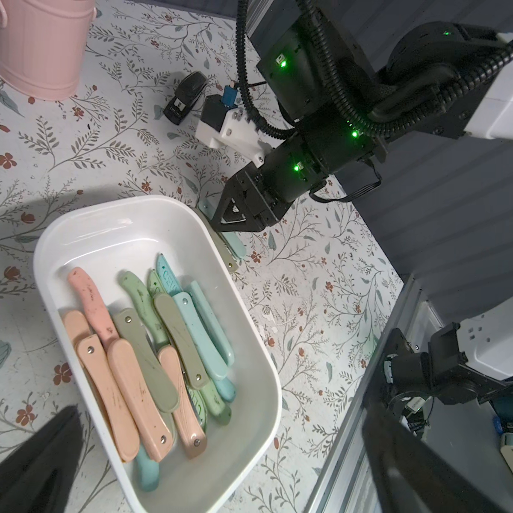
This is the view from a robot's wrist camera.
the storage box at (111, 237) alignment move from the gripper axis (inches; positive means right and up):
[-4.5, -1.2]
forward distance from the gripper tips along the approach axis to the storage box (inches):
8.5
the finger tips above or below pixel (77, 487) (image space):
above
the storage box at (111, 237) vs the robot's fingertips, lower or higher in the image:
higher
